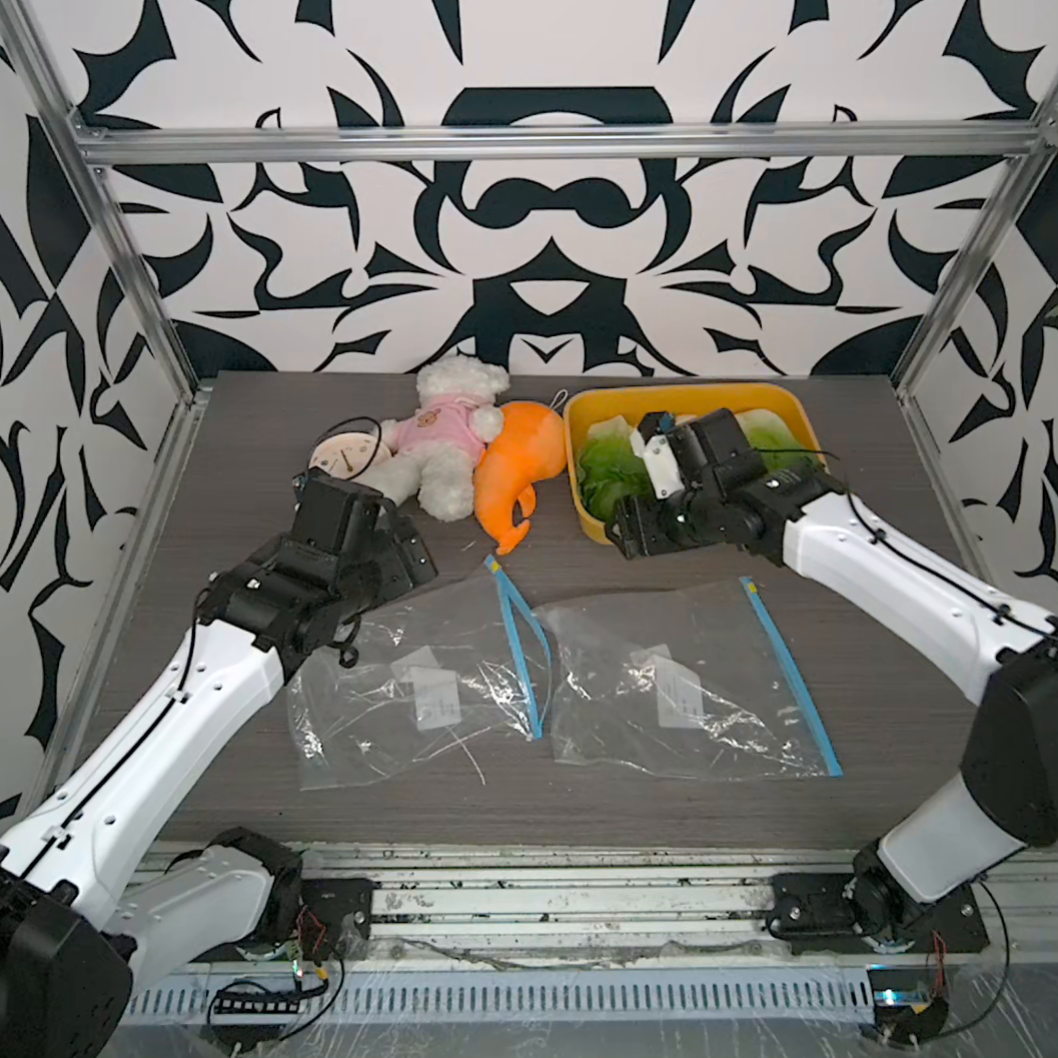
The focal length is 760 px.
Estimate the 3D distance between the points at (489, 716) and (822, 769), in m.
0.37
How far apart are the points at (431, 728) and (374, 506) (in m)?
0.37
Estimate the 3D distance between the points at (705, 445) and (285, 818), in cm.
59.5
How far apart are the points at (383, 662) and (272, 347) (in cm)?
57.0
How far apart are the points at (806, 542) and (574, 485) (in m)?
0.45
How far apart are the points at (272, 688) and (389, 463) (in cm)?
54.6
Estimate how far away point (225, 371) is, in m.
1.26
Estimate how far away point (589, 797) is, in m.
0.83
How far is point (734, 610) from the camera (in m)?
0.98
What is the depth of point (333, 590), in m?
0.61
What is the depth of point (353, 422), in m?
0.62
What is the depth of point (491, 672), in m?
0.86
